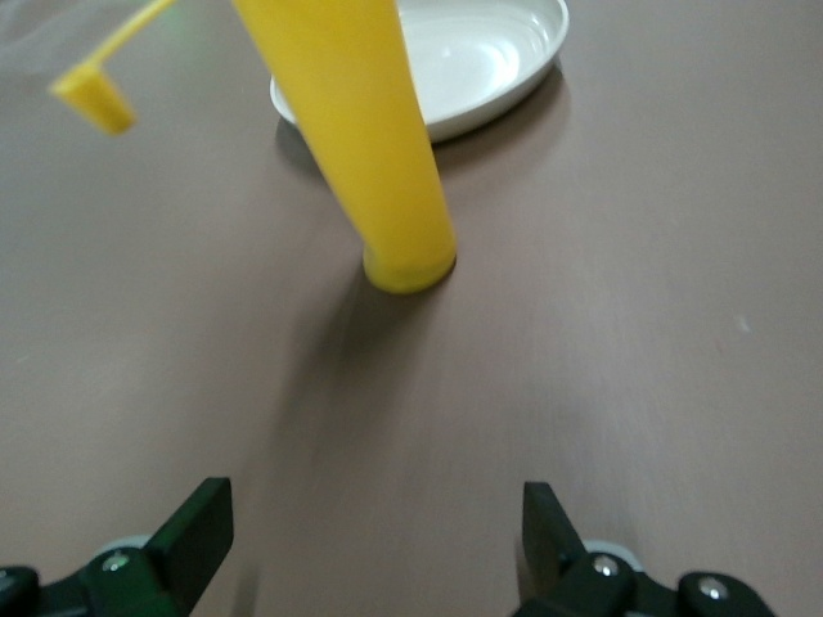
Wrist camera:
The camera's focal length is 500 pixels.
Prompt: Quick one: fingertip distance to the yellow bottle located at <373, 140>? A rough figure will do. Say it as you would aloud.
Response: eleven centimetres

